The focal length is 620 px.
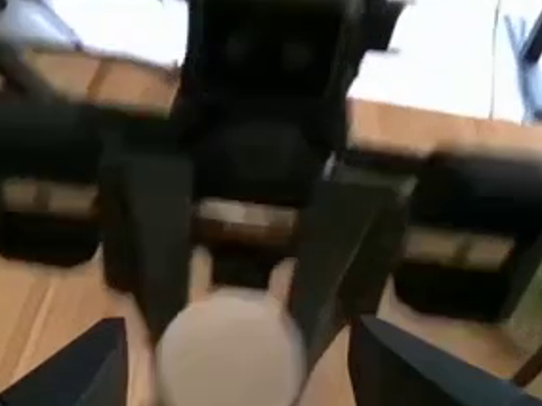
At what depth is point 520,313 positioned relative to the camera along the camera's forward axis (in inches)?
18.43

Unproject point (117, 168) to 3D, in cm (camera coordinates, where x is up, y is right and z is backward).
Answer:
(1.0, -4.6, -18.1)

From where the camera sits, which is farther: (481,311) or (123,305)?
(123,305)

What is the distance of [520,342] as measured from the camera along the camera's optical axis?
48.2 cm

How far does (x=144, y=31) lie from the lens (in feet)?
2.378

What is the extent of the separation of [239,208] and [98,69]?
1.685ft

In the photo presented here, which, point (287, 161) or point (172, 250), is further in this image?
point (287, 161)

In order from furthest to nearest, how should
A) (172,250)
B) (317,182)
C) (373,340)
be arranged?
(317,182) → (172,250) → (373,340)

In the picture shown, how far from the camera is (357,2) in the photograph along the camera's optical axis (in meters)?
0.188

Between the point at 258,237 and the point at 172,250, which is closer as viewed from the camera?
the point at 172,250

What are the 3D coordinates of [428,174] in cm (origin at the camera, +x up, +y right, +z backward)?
(0.8, 4.8, -20.0)

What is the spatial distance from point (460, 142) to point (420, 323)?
0.787 ft

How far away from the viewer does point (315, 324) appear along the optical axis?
0.528 ft

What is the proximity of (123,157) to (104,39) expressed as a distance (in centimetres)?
56.7

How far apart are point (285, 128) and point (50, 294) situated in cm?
30.8

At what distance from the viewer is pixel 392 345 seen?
0.093m

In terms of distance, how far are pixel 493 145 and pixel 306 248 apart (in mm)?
536

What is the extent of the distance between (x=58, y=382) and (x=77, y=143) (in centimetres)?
12.8

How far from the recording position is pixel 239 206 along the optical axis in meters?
0.198

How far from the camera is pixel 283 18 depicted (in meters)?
0.185

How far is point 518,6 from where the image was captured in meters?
2.886

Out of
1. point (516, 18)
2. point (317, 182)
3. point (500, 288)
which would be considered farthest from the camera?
point (516, 18)

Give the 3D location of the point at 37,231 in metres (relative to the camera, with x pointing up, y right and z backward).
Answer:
(-0.010, -0.083, -0.209)
